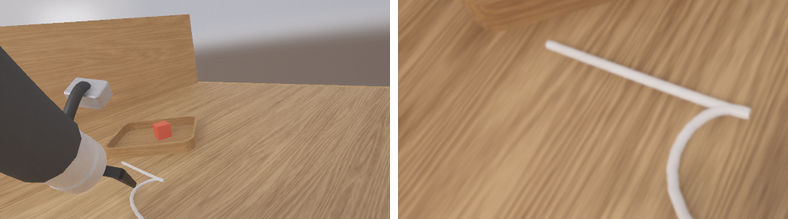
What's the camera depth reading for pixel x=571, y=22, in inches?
Looking through the camera, pixel x=571, y=22 is about 11.4 inches away.

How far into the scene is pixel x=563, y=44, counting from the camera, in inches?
Pixel x=563, y=44 appears at a camera distance of 11.1 inches.

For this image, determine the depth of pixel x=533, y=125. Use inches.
The distance from the camera to pixel x=533, y=125 is 9.8 inches.

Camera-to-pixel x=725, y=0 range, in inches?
The distance between the lens and pixel x=725, y=0 is 10.2 inches.

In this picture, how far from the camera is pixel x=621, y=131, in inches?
The distance between the lens and pixel x=621, y=131 is 9.0 inches.

